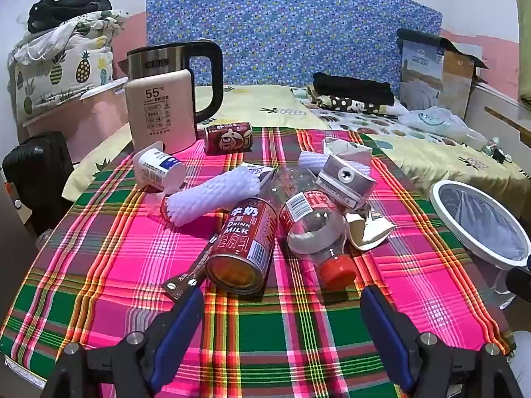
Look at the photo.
Q1. Where in the image do you see a small carton, and how far from the camera (in centimeters)? Write 'none' for anything that's not in the picture.
A1. 345,183, 23 cm

Q2. Give a pixel on a small red can, and its distance along the optical axis in centimeters. Write 'none' for anything that's not in the picture.
A2. 229,137, 41 cm

Q3. Give the pixel coordinates of the plaid table. Write 'none' for anything that's not in the picture.
A3. 285,343

